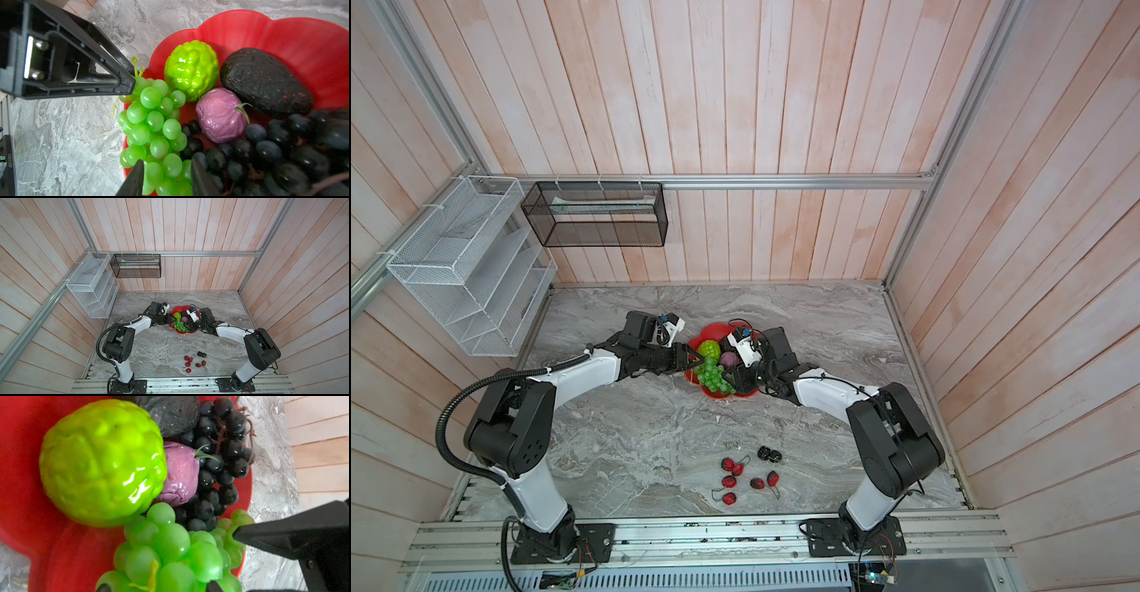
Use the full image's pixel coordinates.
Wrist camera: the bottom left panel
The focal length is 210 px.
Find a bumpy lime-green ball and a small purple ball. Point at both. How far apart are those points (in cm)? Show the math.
Bumpy lime-green ball: at (100, 462), depth ~ 9.8 cm
Small purple ball: at (180, 472), depth ~ 16.2 cm
Offset in the image plane ~ 4.4 cm
Depth offset = 16.2 - 9.8 = 6.4 cm
Straight-line distance = sqrt(offset in the image plane**2 + depth offset**2) = sqrt(4.4**2 + 6.4**2) = 7.8 cm
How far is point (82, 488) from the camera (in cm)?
10.4
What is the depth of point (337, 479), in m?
0.574
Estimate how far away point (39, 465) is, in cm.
11.0
